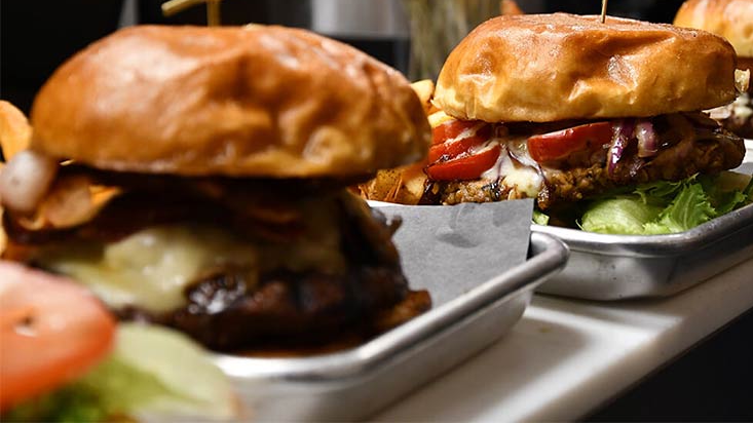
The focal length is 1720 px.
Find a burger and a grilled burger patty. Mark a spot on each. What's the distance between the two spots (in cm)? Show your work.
Burger: at (588, 124), depth ≈ 67.7 cm
Grilled burger patty: at (598, 175), depth ≈ 67.3 cm
Offset in the image plane ≈ 2.0 cm
Depth offset = 67.7 - 67.3 = 0.4 cm
Straight-line distance = √(offset in the image plane² + depth offset²) = √(2.0² + 0.4²) = 2.0 cm
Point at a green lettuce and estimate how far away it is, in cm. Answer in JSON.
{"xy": [670, 205], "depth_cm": 66.9}
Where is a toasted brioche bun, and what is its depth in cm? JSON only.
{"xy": [229, 106], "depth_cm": 50.7}
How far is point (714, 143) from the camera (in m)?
0.697
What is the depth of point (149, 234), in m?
0.515
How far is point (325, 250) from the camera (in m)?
0.531
